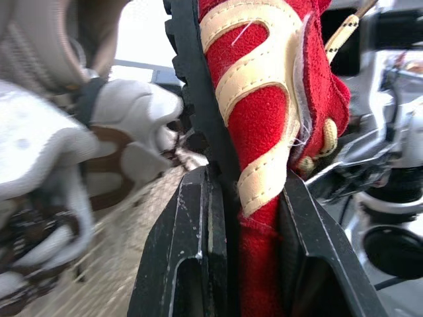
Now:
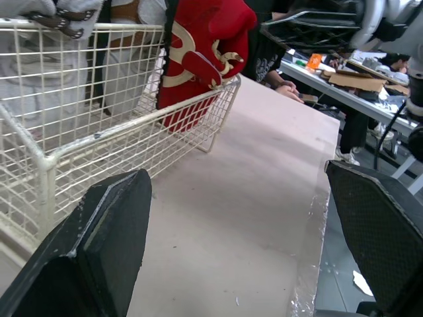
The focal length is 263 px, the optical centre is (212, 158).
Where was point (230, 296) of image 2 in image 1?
out of view
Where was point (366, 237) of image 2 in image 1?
on the gripper
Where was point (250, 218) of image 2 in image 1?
out of view
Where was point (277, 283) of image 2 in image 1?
out of view
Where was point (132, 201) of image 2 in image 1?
on the gripper
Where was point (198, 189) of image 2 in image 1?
out of view
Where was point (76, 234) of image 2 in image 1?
on the gripper
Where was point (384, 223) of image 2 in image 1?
on the gripper
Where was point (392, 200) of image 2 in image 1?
on the gripper
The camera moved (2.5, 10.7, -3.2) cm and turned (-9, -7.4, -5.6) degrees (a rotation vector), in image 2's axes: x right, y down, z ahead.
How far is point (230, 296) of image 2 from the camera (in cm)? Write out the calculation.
Match in image 1: out of view, so can't triangulate
Estimated depth ~ 19.0 cm
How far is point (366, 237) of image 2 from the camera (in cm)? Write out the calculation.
Match in image 1: it moves with the camera, so can't triangulate
Estimated depth ~ 7.4 cm
